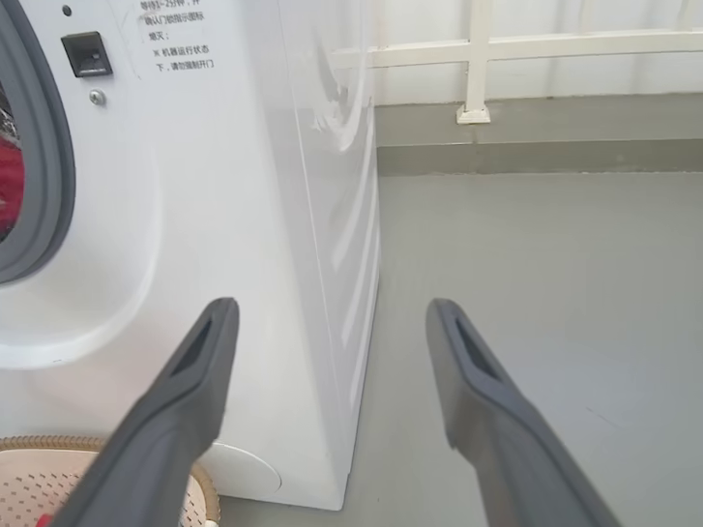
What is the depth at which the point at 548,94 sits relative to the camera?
104.9 centimetres

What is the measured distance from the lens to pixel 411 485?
0.485 m

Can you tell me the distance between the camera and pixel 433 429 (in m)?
0.535

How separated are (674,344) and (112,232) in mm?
638

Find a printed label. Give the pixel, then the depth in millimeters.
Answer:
(171, 13), 190 millimeters

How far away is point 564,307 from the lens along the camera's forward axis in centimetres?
67.2

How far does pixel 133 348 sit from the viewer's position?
0.335m

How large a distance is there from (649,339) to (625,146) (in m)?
0.469

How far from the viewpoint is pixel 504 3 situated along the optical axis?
0.892m

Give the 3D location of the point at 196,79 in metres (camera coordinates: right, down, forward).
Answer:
(-0.070, -0.084, 0.205)

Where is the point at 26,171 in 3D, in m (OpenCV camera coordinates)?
(-0.198, -0.056, 0.269)

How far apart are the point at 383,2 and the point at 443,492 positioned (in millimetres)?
833

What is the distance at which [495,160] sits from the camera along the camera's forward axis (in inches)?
37.50

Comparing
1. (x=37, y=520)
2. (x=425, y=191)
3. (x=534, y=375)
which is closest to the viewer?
(x=37, y=520)

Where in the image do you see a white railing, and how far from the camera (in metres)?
(483, 5), 0.848 metres

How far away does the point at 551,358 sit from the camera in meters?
0.604

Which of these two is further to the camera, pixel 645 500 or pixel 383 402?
pixel 383 402

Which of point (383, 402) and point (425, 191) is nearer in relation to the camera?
point (383, 402)

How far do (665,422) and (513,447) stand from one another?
0.561 m
